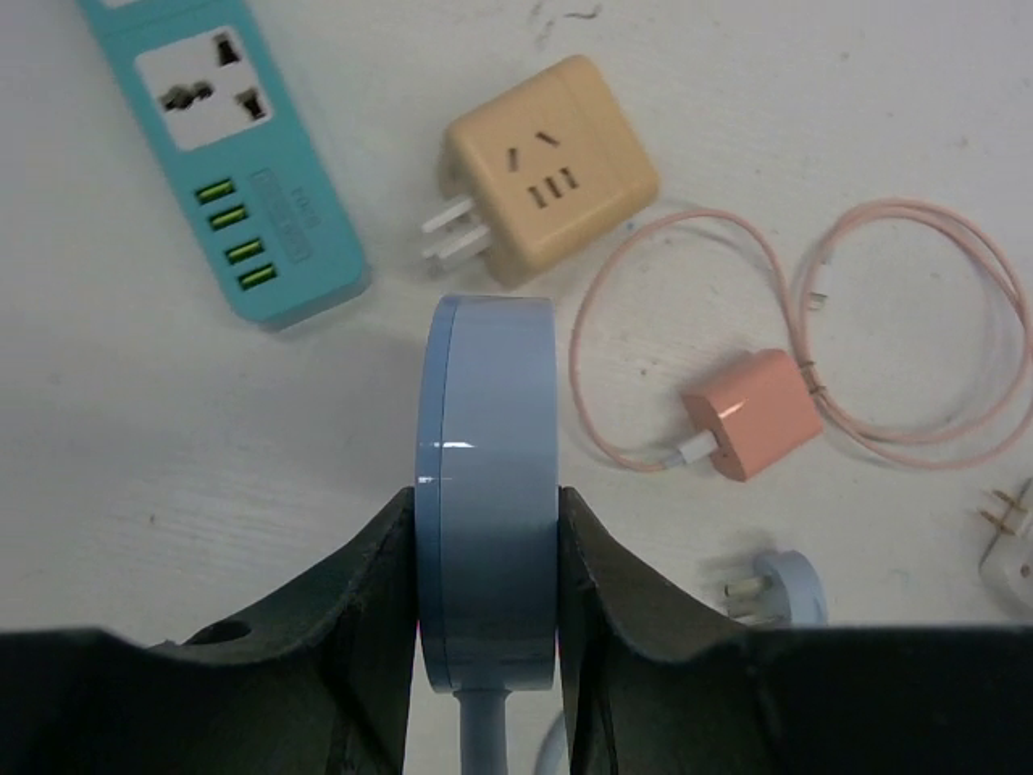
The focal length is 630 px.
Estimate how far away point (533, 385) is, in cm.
12.6
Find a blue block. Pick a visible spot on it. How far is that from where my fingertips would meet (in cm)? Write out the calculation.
Where the fingertips would meet: at (492, 496), depth ≈ 14.8 cm
Blue block: at (486, 422), depth ≈ 12.1 cm
Forward = object depth − fingertip depth = 12.1 − 14.8 = -2.7 cm
Right of the fingertips ≈ 0.0 cm
Down from the fingertips ≈ -1.9 cm
Total distance = √(forward² + right² + down²) = √((-2.7)² + 0.0² + (-1.9)²) = 3.3 cm
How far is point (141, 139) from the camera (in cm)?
23.0
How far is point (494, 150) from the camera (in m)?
0.200
